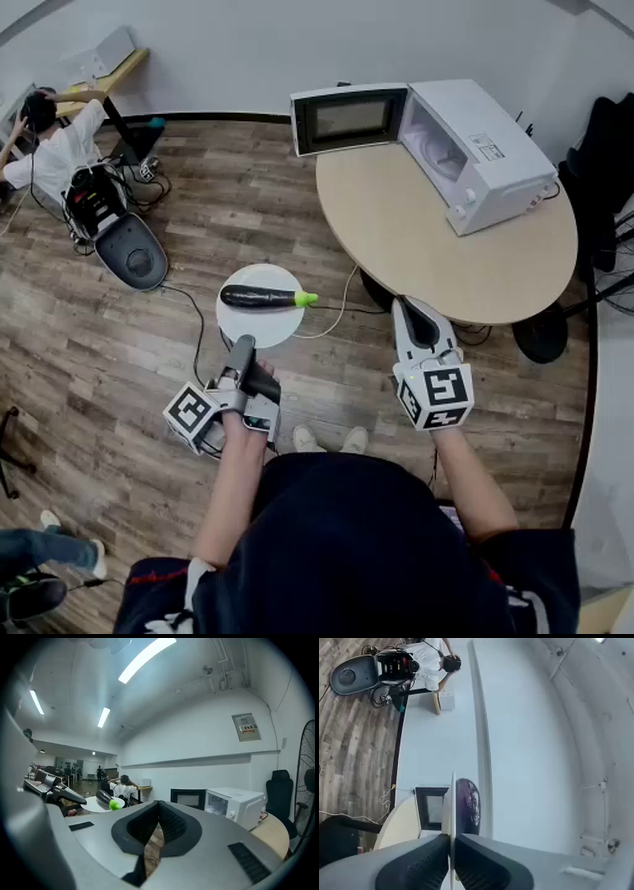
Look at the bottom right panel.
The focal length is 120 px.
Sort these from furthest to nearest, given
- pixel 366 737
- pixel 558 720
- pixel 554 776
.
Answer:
1. pixel 558 720
2. pixel 554 776
3. pixel 366 737

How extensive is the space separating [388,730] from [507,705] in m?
1.965

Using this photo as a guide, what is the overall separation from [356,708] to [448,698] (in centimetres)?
130.8

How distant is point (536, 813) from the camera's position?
1.650 m

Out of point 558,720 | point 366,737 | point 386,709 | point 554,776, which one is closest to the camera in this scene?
point 366,737

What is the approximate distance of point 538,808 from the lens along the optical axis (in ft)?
5.495

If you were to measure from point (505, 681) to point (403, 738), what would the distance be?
218.1 cm

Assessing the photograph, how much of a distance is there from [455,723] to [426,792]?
1.553 metres

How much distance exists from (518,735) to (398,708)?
206.4 centimetres

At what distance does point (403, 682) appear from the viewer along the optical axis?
987 millimetres

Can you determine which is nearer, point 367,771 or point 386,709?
point 367,771

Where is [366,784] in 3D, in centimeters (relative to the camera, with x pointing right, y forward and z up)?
(-124.0, 107.1, -21.2)

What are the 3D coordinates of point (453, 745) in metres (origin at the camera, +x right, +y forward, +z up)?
(-0.355, 1.925, 0.302)

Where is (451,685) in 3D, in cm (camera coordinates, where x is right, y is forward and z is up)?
(-35.6, 184.1, 126.9)

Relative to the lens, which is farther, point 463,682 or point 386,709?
point 463,682

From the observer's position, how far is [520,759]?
6.000 ft

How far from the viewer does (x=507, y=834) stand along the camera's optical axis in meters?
1.529

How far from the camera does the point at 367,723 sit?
1107 millimetres

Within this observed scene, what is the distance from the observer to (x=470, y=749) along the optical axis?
6.334 ft

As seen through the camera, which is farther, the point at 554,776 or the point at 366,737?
the point at 554,776

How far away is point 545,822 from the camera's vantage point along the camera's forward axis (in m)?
1.638

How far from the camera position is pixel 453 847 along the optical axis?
0.305 ft

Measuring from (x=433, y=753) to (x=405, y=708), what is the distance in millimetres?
1139
